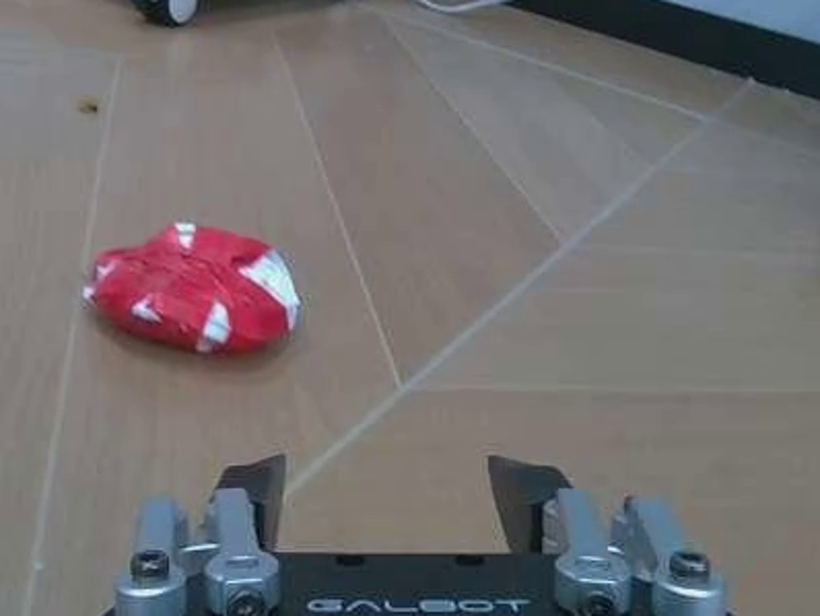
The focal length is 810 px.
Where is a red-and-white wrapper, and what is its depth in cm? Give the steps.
Location: (207, 291)
Endpoints: (95, 260), (296, 313)
Size in the image = √((296 - 95)² + (313 - 260)²) = 208 px
Actual size ≈ 9.1 cm
Depth = focal length × actual size / size in the image = 810 × 9.1 / 208 = 35.4 cm
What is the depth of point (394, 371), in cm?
36.6
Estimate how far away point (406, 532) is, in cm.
28.7
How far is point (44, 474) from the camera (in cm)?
28.2
